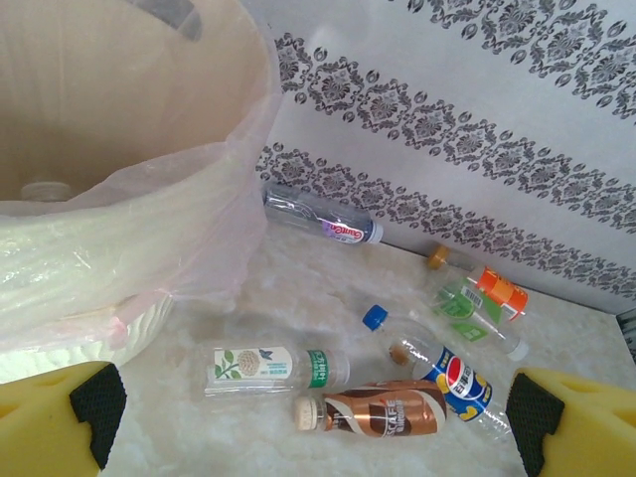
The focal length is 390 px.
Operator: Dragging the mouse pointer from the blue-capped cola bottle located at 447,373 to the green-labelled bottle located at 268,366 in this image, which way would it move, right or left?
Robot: left
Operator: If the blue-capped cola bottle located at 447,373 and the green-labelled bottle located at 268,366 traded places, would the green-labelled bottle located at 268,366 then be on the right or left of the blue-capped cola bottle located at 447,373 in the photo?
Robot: right
